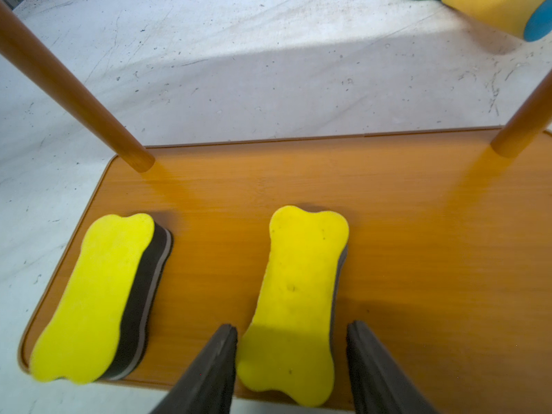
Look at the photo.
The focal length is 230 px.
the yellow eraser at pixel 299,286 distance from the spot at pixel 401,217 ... 6.8cm
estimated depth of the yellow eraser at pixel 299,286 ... 9.8cm
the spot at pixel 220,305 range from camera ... 12.1cm
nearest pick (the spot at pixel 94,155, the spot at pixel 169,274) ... the spot at pixel 169,274
